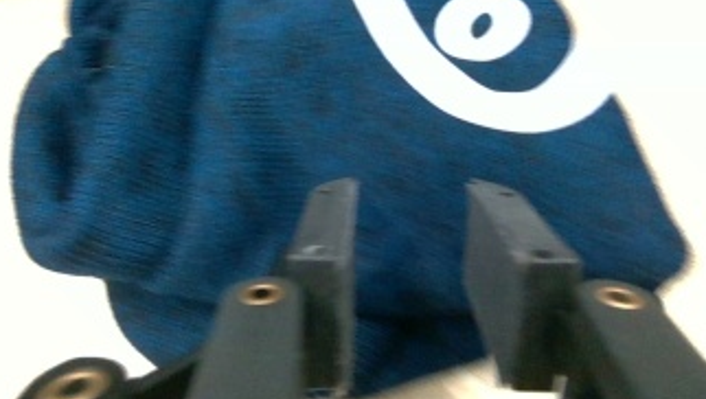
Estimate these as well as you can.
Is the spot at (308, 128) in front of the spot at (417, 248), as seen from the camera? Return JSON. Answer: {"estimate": false}
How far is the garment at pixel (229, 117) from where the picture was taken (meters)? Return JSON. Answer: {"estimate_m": 0.144}
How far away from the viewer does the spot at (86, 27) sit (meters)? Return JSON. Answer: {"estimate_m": 0.169}
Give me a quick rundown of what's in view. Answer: A rumpled dark blue cloth lies on a pale surface, with the gripper's two dark jaws reaching over it from the bottom. There's a flat white curved shape and a white ring at the upper right. The image is fairly blurry.
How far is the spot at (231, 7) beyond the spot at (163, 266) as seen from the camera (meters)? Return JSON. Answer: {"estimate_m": 0.049}
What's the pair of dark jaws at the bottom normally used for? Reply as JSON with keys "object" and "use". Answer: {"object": "gripper jaws", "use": "grasping and holding objects"}
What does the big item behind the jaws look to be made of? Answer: It looks like soft, knitted or woven fabric.
